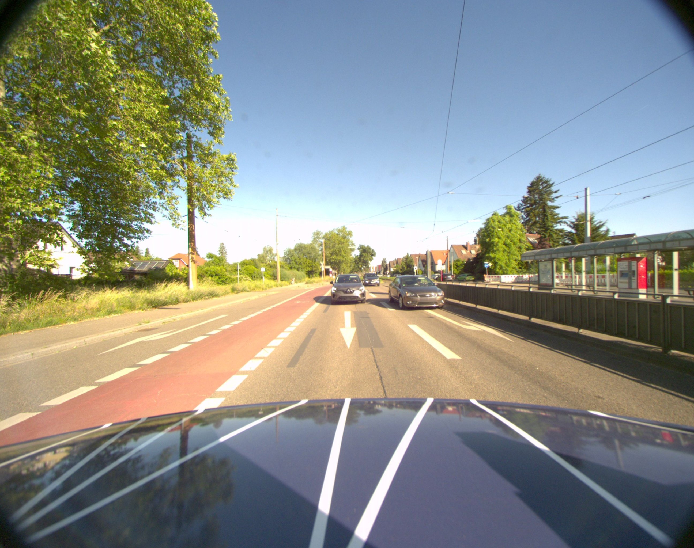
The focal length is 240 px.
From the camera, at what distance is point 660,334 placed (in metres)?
3.89

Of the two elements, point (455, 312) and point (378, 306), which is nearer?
point (455, 312)

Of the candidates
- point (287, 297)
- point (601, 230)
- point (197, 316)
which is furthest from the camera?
point (601, 230)

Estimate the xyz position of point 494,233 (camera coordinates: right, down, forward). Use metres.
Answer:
(23.74, -7.03, 39.53)

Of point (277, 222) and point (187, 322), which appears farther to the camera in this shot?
point (277, 222)

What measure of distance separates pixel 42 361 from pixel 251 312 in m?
6.36

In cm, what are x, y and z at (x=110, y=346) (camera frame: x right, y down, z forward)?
(-613, 181, 627)

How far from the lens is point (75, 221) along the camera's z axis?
13637 millimetres

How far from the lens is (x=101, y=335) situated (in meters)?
7.15

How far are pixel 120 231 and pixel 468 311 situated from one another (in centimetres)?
1677

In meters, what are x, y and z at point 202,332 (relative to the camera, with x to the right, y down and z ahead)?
(-4.56, 1.73, 7.64)

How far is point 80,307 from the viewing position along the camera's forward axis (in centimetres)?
932

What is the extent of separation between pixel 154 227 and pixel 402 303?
471 inches

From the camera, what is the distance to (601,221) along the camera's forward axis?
45.3 meters

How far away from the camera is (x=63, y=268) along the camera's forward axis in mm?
29807

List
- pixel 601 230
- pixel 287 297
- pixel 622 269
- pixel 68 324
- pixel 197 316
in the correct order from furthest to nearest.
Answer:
pixel 601 230, pixel 287 297, pixel 622 269, pixel 197 316, pixel 68 324

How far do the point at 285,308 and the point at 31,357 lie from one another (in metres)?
8.04

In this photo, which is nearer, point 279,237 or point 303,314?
point 303,314

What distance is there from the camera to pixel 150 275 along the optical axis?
92.1ft

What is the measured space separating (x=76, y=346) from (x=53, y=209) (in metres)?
4.45

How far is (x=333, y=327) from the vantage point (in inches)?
305

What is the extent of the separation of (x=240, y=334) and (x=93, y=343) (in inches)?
139

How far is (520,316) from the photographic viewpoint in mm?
7134
